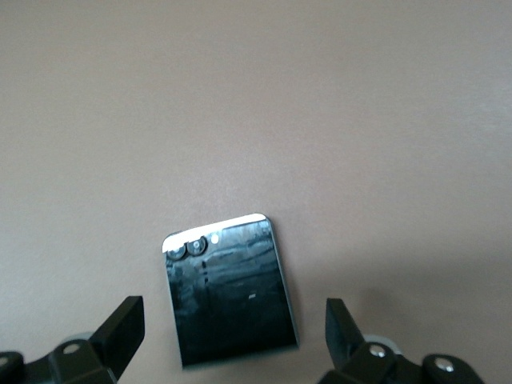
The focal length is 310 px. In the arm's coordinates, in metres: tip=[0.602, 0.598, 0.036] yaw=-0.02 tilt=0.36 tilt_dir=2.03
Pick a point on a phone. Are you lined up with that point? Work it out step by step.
Phone: pixel (232, 308)
Where the gripper would land: (248, 298)
Error right in the picture ≈ -0.010 m
Error up in the picture ≈ -0.006 m
Picture right, in the arm's axes = (cos(yaw), sin(yaw)) = (cos(-0.02), sin(-0.02)) = (1.000, -0.020)
Picture up, in the arm's axes = (-sin(yaw), cos(yaw)) = (0.020, 1.000)
Move = error right * picture right + error up * picture up = -0.010 * (1.000, -0.020) + (-0.006) * (0.020, 1.000) = (-0.010, -0.006) m
Goal = tip + move = (0.602, 0.598) + (-0.010, -0.006) = (0.592, 0.592) m
Length of the move = sqrt((-0.010)^2 + (-0.006)^2) = 0.012 m
Lined up (within 0.02 m)? 0.012 < 0.02, so yes
